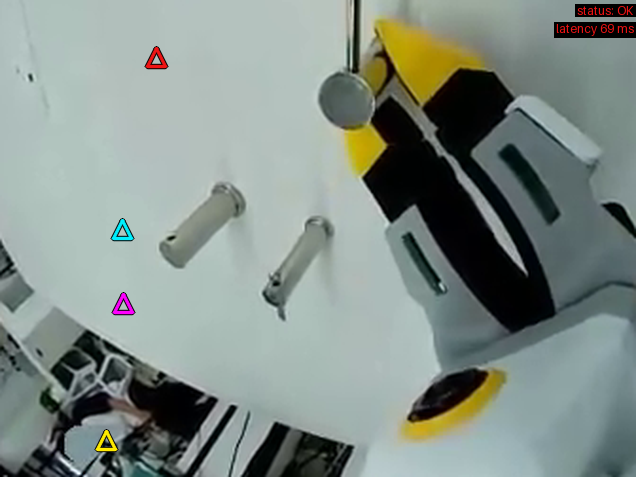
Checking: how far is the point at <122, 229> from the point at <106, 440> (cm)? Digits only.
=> 239.1
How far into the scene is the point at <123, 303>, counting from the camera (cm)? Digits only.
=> 49.3
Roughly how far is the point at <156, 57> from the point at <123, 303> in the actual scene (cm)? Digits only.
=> 37.3
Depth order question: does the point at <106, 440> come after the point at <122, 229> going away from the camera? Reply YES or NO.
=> YES
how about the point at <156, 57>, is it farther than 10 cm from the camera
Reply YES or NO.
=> YES
